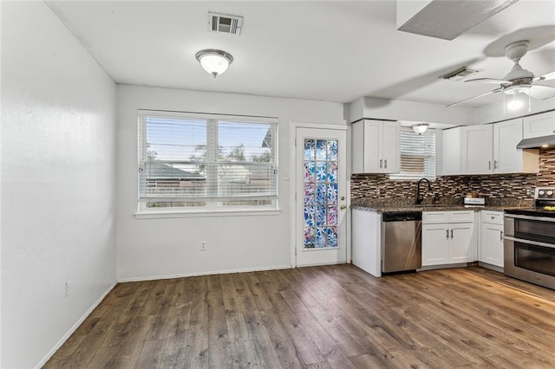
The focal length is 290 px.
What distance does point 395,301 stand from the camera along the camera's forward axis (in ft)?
10.2

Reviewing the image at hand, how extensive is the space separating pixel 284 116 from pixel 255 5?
2280 mm

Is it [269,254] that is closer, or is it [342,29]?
[342,29]

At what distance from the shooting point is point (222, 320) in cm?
265

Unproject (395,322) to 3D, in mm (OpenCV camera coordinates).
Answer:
(1070, 1260, 2604)

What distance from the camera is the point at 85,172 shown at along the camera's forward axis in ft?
8.84

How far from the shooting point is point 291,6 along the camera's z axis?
205 cm

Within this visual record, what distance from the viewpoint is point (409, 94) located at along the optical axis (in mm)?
4086

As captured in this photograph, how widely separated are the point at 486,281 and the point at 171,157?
4.48 meters

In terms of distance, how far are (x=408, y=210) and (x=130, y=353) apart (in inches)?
143

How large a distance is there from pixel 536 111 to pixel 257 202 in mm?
4033

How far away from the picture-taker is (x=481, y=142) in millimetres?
4590

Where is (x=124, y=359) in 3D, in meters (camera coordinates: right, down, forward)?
(-1.10, 1.27, 2.06)

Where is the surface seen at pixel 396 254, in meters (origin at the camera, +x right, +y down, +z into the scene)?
(1.66, 0.97, 3.97)

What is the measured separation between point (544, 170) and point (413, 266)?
93.8 inches

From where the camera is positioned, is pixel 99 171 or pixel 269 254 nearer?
pixel 99 171

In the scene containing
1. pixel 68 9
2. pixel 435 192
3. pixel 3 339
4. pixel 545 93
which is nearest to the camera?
pixel 3 339

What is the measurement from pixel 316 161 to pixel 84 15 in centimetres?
323

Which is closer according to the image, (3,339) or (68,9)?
(3,339)

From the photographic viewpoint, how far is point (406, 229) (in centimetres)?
402

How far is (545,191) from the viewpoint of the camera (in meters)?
4.08

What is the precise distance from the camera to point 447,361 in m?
2.03

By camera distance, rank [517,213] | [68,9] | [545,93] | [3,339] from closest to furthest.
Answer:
[3,339] < [68,9] < [545,93] < [517,213]
